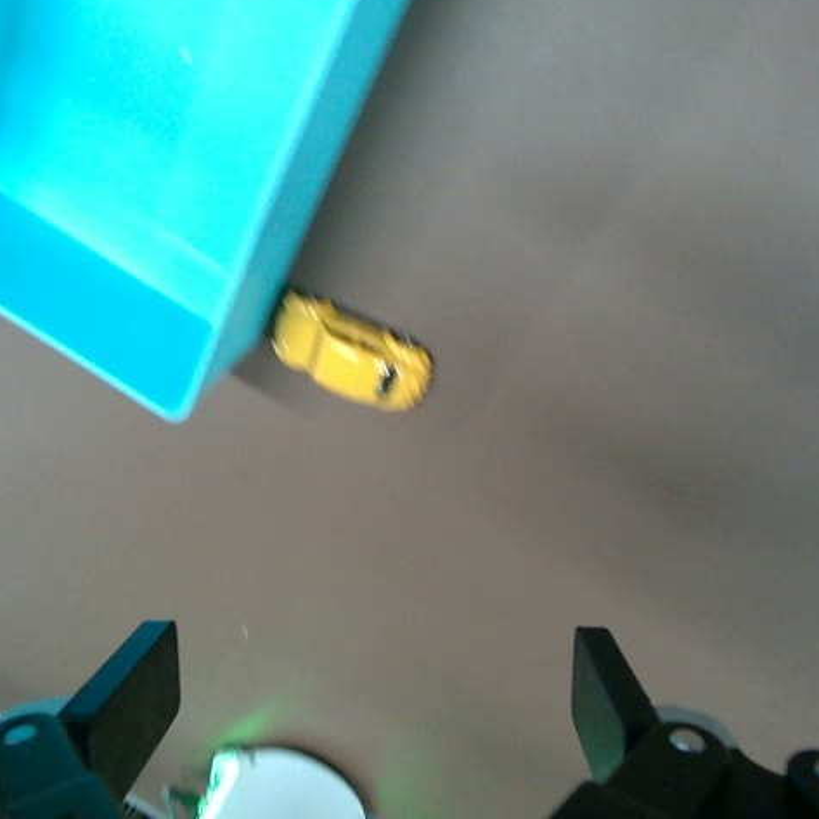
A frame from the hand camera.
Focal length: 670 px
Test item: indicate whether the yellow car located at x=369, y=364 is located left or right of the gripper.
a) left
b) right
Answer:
a) left
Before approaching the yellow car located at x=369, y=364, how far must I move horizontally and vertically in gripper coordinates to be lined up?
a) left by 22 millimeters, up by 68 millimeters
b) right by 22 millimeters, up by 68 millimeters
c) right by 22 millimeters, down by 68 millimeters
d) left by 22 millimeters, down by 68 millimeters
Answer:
a) left by 22 millimeters, up by 68 millimeters
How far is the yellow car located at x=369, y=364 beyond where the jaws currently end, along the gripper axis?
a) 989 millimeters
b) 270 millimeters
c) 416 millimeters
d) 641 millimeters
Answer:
b) 270 millimeters
